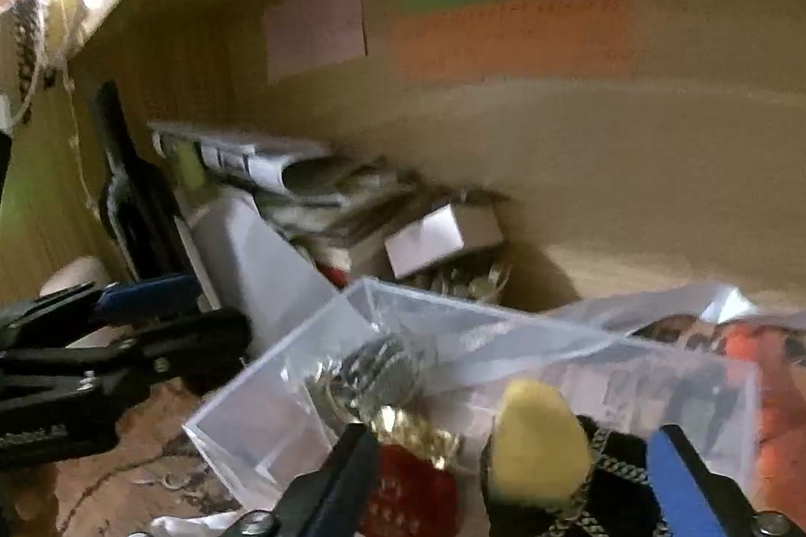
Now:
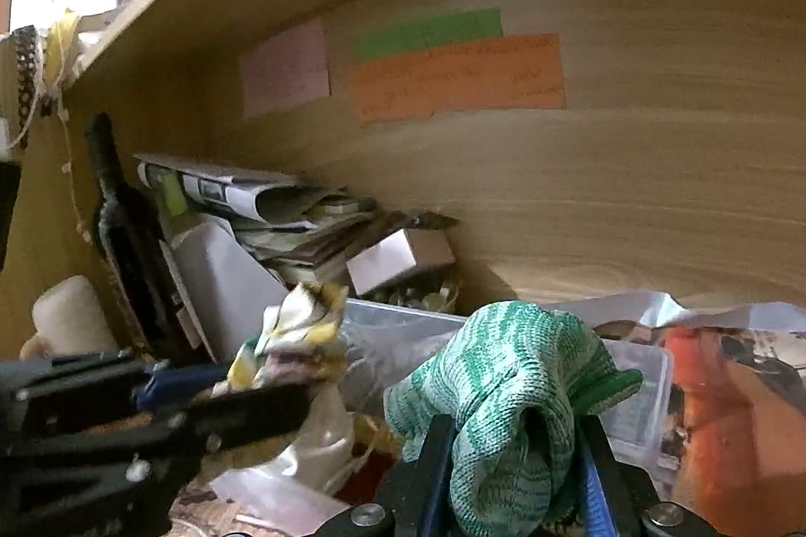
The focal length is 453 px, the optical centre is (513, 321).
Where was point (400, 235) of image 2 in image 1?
[446, 212]
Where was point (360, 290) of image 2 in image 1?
[400, 272]
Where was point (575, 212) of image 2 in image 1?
[641, 194]
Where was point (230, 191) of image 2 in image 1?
[253, 163]
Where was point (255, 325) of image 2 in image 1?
[279, 309]
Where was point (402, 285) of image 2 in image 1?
[446, 266]
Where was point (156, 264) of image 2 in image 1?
[170, 243]
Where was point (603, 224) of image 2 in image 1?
[670, 209]
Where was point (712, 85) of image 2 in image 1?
[797, 67]
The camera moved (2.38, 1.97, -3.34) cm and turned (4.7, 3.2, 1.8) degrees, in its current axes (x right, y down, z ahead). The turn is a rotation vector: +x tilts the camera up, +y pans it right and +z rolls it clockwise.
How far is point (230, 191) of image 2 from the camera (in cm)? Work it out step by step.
Match in image 1: (253, 163)
Lens distortion: too large to triangulate
Estimated depth ~ 32.1 cm
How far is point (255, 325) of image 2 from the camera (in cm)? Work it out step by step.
Match in image 1: (279, 309)
Lens distortion: too large to triangulate
Estimated depth ~ 35.1 cm
